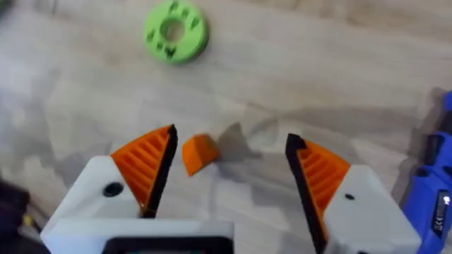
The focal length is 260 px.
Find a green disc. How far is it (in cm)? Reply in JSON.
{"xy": [176, 36], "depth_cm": 36.3}
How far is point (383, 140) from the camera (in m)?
0.315
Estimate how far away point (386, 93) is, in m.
0.314
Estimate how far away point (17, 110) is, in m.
0.416
